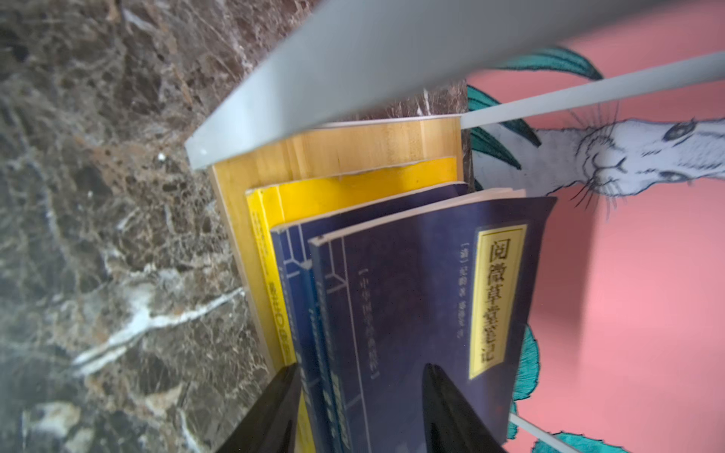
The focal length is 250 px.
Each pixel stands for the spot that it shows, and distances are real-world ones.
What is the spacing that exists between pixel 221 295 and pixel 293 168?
7.8 cm

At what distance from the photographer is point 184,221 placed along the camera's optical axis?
0.416 ft

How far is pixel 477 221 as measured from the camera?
0.130 metres

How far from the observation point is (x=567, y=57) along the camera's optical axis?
0.235m

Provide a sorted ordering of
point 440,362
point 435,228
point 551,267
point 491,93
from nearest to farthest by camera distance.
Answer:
point 435,228
point 440,362
point 491,93
point 551,267

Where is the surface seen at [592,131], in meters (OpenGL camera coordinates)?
(0.222, 0.092, -0.241)

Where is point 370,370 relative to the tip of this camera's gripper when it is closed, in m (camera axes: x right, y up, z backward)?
(0.006, -0.006, -0.018)

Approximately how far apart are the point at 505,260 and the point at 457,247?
0.037 meters

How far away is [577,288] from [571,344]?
0.079 metres

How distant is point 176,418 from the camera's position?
0.132 metres

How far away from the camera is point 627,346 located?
0.284 meters

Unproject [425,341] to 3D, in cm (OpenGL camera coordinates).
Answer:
(3.4, -5.1, -13.1)

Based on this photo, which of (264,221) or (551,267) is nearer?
(264,221)

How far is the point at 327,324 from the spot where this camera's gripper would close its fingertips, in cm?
2.1

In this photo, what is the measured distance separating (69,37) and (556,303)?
44.9cm

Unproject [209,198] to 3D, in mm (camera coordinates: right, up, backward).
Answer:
(-78, 18, -133)

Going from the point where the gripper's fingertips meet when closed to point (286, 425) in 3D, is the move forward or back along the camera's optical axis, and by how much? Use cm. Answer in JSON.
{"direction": "back", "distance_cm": 1.7}

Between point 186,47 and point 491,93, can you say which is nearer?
point 186,47

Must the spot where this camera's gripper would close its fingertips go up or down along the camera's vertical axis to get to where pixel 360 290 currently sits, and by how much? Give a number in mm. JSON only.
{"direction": "up", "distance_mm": 29}

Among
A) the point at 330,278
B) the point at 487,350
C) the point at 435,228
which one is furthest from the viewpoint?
the point at 487,350

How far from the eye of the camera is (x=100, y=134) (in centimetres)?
10.5

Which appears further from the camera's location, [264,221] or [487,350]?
[487,350]

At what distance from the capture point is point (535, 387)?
38.3cm

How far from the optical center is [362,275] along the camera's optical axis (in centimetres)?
10.3

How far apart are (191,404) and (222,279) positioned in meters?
0.063

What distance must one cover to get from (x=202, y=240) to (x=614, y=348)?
16.80 inches

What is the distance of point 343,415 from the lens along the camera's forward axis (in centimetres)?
10.9
